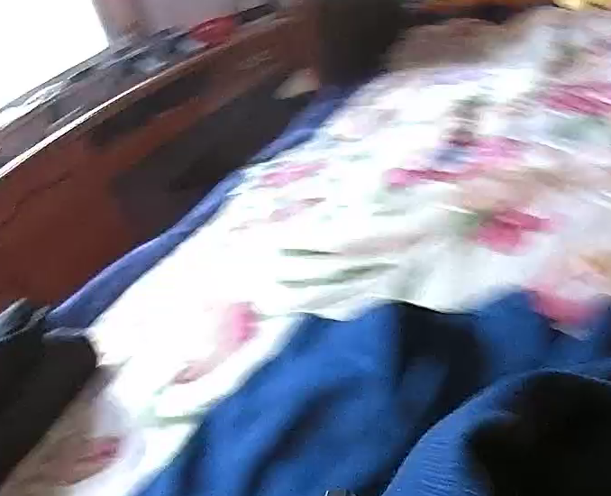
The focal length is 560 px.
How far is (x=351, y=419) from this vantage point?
37.2 centimetres

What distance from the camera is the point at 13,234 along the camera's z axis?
4.322 ft

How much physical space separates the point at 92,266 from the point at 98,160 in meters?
0.293

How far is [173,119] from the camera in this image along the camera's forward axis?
5.701ft

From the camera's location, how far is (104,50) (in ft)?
6.566

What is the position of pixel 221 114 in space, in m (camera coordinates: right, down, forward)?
(-0.295, -0.453, 1.883)

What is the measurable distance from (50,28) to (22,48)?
129 millimetres

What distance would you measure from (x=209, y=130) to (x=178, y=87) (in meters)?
0.189

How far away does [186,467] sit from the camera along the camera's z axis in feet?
1.333

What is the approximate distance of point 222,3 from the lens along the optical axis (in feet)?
7.635

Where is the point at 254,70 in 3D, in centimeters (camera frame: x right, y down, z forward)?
(-20.3, -64.4, 199.6)

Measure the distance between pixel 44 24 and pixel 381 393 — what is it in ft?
6.613

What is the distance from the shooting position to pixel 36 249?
4.502ft

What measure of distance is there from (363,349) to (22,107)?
186.8cm

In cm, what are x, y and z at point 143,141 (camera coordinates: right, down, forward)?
(-49.4, -33.1, 165.4)

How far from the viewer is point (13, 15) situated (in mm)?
1720

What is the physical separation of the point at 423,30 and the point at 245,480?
176.2 cm

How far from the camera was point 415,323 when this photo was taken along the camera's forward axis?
401mm
